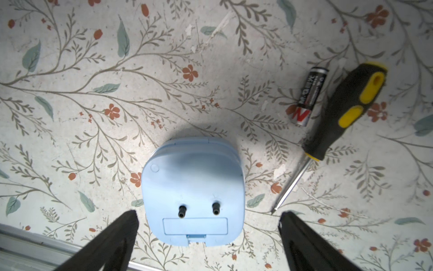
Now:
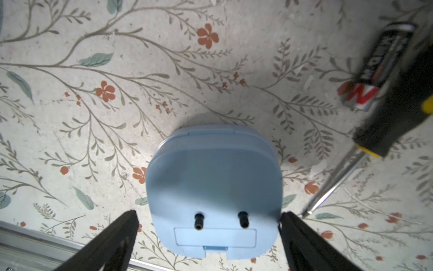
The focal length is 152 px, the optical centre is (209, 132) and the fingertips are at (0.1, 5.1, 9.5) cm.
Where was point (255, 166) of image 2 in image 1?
[222, 166]
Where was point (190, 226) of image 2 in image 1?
[175, 217]
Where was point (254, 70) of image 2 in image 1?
[224, 96]
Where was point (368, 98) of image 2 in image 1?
[303, 117]
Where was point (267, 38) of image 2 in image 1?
[232, 75]
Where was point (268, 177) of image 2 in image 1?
[233, 175]
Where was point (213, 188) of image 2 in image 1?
[192, 184]
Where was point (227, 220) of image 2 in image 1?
[204, 210]
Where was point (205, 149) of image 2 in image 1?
[186, 154]
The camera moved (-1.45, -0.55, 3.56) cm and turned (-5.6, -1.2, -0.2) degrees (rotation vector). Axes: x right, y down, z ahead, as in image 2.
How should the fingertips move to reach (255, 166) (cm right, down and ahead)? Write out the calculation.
Match in image 1: (222, 166)
Lens distortion: small
Without the rotation = (222, 166) rotated by (5.6, 1.2, 0.2) degrees = (225, 151)
Parallax in x = 225 - 255 = -30 px
Pixels from centre = 225 - 209 = 16 px
Depth = (focal length * move right - pixels from centre * move ahead) / parallax = (152 * (-1.45) - 16 * 3.56) / (-30) = (-220.4 - 56.96) / (-30) = -277.36 / (-30) = 9.2 cm
Right of the camera ~ 2.8 cm
Down from the camera ~ 1.9 cm
Offset = (right, down, depth) - fingertips = (2.8, 1.9, 9.2) - (0.1, 5.1, 9.5) = (2.7, -3.2, -0.3) cm
Between the fingers? no
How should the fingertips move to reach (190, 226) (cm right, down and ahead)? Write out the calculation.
Match in image 1: (175, 217)
Lens distortion: small
Without the rotation = (175, 217) rotated by (5.6, 1.2, 0.2) degrees = (180, 198)
Parallax in y = 198 - 226 = -28 px
Pixels from centre = 198 - 132 = 66 px
Depth = (focal length * move down - pixels from centre * move ahead) / parallax = (152 * (-0.55) - 66 * 3.56) / (-28) = (-83.6 - 234.96) / (-28) = -318.56 / (-28) = 11.4 cm
Right of the camera ~ -1.5 cm
Down from the camera ~ 6.6 cm
Offset = (right, down, depth) - fingertips = (-1.5, 6.6, 11.4) - (0.1, 5.1, 9.5) = (-1.6, 1.5, 1.9) cm
Between the fingers? no
